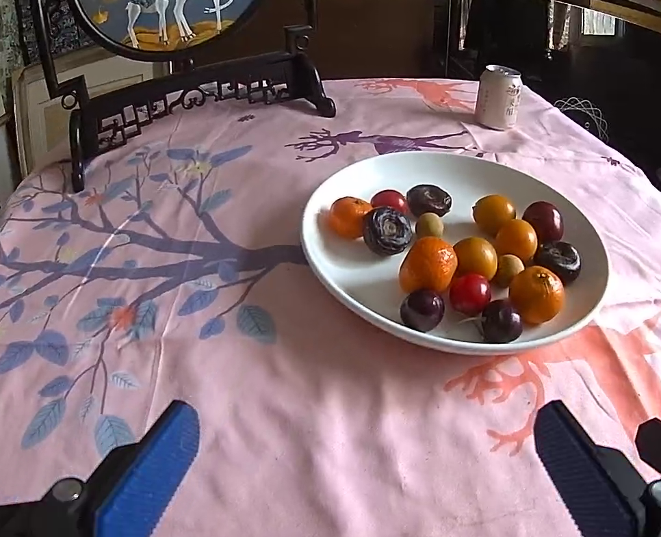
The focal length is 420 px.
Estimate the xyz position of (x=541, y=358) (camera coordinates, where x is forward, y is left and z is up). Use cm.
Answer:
(26.4, -14.7, -6.3)

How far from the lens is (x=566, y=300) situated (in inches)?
11.43

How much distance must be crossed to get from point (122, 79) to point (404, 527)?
1.398 m

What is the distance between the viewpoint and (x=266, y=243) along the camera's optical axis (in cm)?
36.5

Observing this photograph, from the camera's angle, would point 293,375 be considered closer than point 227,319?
Yes

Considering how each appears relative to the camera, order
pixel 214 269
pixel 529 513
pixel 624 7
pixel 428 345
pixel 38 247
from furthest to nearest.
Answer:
pixel 624 7, pixel 38 247, pixel 214 269, pixel 428 345, pixel 529 513

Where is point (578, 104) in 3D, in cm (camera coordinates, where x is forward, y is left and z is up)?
(117.4, -82.9, 57.2)

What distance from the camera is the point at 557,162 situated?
0.478 metres

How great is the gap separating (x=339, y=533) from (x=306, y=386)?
0.097m

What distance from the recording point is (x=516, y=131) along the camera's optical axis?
56.8 cm

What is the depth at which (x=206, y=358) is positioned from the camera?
0.274 meters

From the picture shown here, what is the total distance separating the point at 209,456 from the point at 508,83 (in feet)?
1.910

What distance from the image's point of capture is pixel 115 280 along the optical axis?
13.34 inches

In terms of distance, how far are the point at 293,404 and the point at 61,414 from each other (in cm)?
16.7

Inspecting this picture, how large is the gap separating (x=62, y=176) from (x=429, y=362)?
1.800 ft

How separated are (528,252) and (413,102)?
1.414ft

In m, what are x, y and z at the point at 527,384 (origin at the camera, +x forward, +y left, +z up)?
(0.250, -0.130, -0.077)

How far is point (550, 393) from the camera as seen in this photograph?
0.795 ft

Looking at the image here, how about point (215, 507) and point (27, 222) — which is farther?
point (27, 222)

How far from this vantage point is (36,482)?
194 millimetres

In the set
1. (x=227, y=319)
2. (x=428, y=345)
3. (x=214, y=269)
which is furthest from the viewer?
(x=214, y=269)

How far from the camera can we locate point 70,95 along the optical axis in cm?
46.7

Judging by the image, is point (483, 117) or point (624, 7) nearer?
point (483, 117)
